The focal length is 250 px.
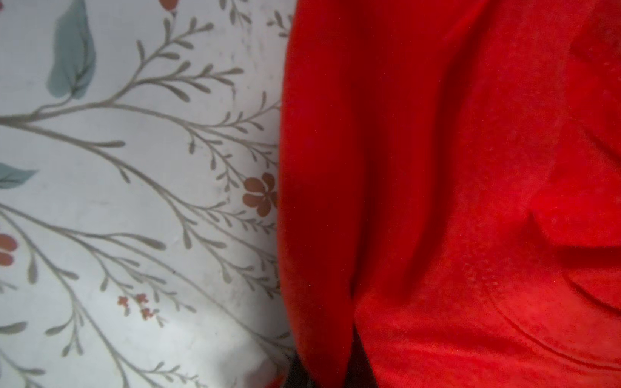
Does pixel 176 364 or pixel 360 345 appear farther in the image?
pixel 176 364

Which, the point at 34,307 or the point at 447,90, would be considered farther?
the point at 34,307

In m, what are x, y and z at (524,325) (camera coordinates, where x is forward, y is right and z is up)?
(0.077, 0.069, -0.040)

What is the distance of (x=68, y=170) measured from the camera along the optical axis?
8.8 centimetres

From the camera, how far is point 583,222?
0.230 ft

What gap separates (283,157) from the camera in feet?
0.277

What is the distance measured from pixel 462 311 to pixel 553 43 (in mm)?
76

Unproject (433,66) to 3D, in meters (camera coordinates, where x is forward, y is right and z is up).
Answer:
(0.070, 0.035, 0.034)

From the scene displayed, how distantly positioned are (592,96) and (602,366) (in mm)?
85

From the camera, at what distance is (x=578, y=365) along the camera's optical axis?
0.080 meters

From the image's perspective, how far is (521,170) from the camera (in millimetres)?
68

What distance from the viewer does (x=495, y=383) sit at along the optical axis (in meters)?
0.085

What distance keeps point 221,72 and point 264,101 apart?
0.016m

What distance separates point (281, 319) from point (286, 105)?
74 mm

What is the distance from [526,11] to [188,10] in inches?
3.76

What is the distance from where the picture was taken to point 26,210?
90mm

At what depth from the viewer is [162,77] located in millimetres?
84

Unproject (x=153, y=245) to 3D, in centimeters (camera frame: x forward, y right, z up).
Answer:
(9.3, -5.5, -1.7)

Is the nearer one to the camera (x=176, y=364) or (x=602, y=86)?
(x=602, y=86)

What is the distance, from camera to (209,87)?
0.084 m

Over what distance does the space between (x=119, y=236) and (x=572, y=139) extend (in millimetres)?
144
